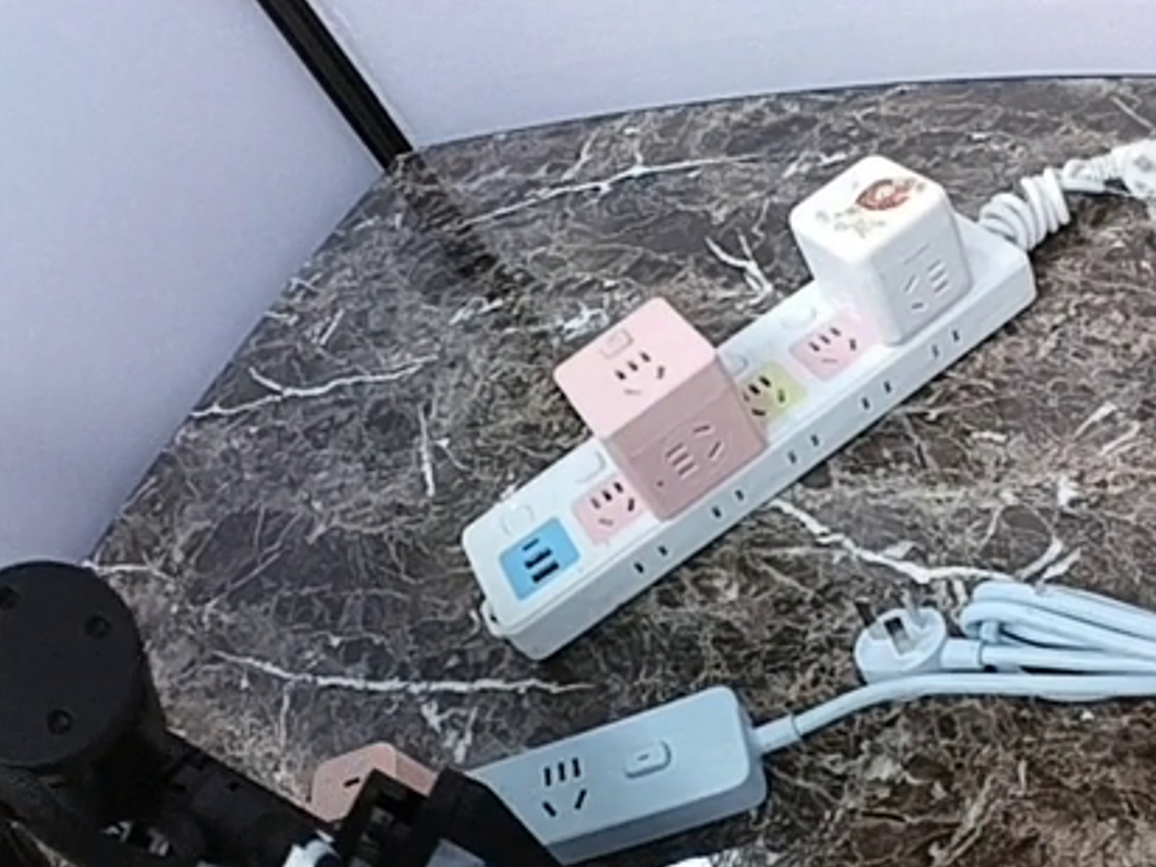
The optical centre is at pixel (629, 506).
Question: Locate the grey power strip in 3D relative to the camera. Output x, y, z in inches, where the axes are x right, y down, z forward.
Answer: (0.4, 3.8, 13.6)

